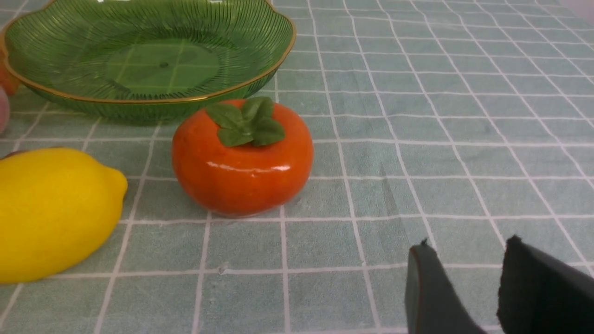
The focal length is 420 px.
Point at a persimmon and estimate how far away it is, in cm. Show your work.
Pixel: (242, 145)
Edge pixels: (175, 174), (311, 140)
Apparent span = √((311 - 175)² + (174 - 140)²) = 140 px
Real span ≈ 8.6 cm
Distance = focal length · real span / apparent span = 420 · 8.6 / 140 = 25.8 cm
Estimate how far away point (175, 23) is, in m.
0.460
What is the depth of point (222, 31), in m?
0.457
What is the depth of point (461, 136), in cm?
35.8
